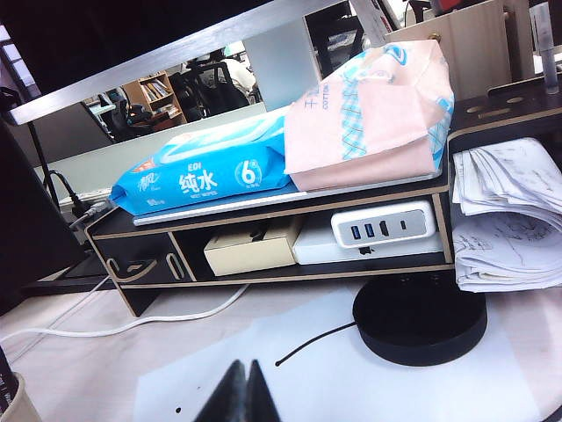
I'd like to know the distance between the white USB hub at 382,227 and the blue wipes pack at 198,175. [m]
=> 0.166 m or so.
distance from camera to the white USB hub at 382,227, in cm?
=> About 31.1 cm.
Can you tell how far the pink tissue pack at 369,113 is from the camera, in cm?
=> 28.4 cm, roughly.
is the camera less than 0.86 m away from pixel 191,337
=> Yes.
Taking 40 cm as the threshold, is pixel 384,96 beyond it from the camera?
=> No.
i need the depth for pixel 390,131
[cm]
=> Roughly 27.0 cm from the viewpoint.
